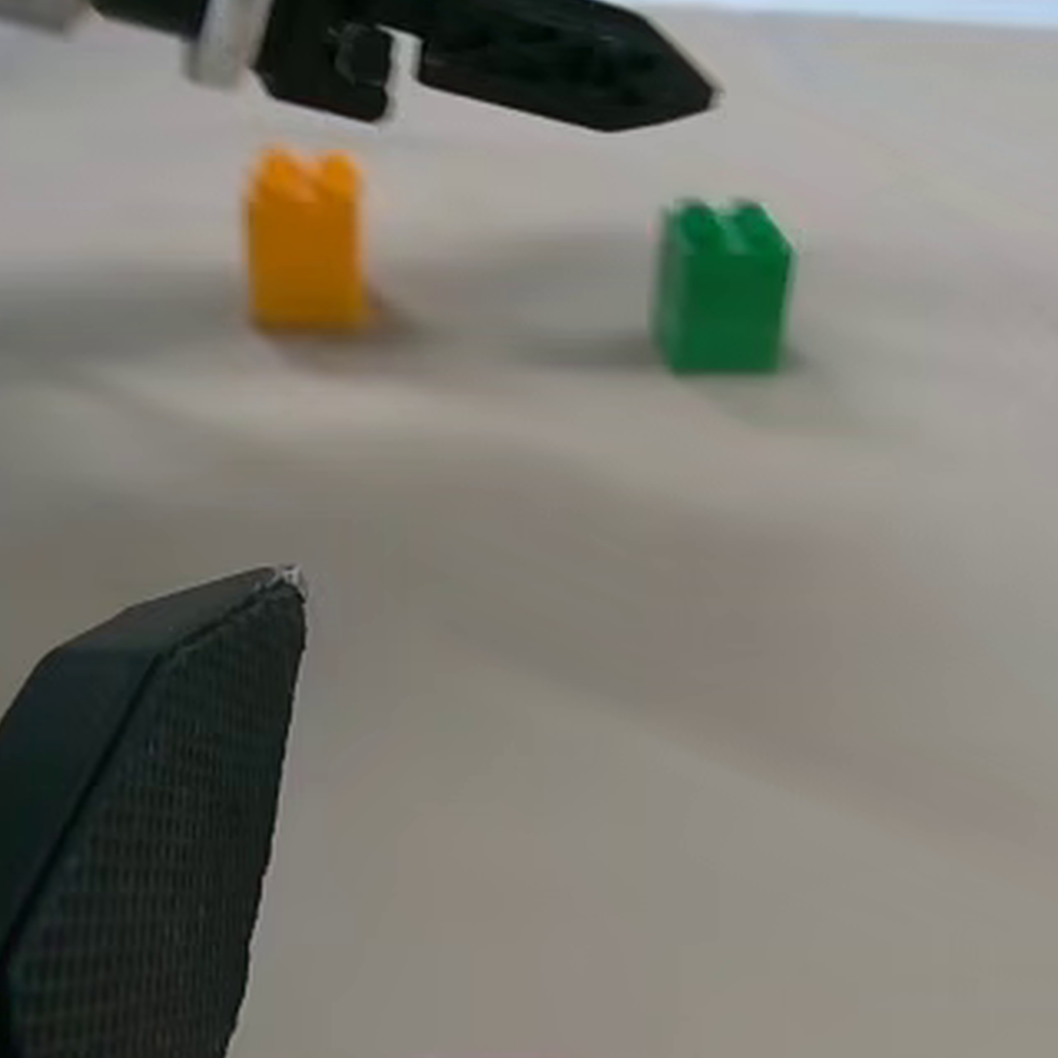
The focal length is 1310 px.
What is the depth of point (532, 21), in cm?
32.6
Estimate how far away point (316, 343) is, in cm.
35.8
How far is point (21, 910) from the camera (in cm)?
6.0
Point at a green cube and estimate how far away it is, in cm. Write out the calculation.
Location: (724, 286)
Edges: (716, 373), (731, 205)
Apparent size = √((731 - 716)² + (373 - 205)²) = 169 px
True size ≈ 4.8 cm
Depth = focal length · true size / apparent size = 1310 · 4.8 / 169 = 37.2 cm
